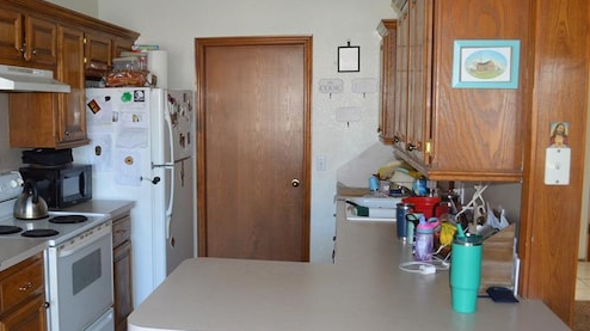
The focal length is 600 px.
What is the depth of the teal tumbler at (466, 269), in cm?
182.7
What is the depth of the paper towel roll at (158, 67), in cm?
442.6
